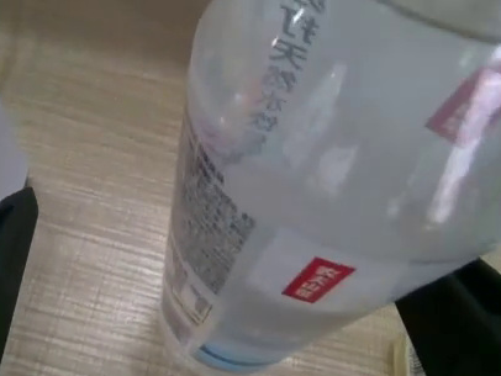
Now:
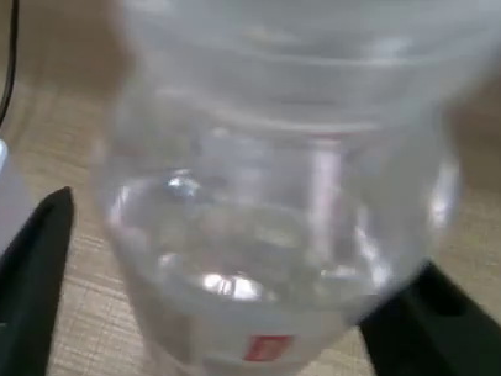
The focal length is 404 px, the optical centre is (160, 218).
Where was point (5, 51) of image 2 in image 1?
out of view
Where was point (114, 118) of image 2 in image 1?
[100, 67]
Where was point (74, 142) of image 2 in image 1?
[60, 92]
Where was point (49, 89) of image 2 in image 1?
[30, 37]
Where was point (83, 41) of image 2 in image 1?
out of view
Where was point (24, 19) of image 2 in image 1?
out of view
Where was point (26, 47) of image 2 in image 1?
out of view
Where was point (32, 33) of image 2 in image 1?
out of view
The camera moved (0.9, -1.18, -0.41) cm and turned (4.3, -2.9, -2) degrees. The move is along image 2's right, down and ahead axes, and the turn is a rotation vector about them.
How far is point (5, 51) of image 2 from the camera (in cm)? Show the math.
In image 1: out of view, so can't triangulate
Depth ≈ 30.4 cm
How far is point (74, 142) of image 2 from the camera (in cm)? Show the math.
In image 1: (60, 92)
Lens distortion: small
Without the rotation = (60, 92) rotated by (-4.3, 2.9, 2) degrees = (87, 123)
Parallax in y = 123 - 142 = -19 px
Pixels from centre = 123 - 218 = -95 px
Depth = (focal length · move down - pixels from centre · move ahead) / parallax = (404 · (-1.18) - (-95) · (-0.41)) / (-19) = (-476.72 - 38.95) / (-19) = -515.67 / (-19) = 27.1 cm
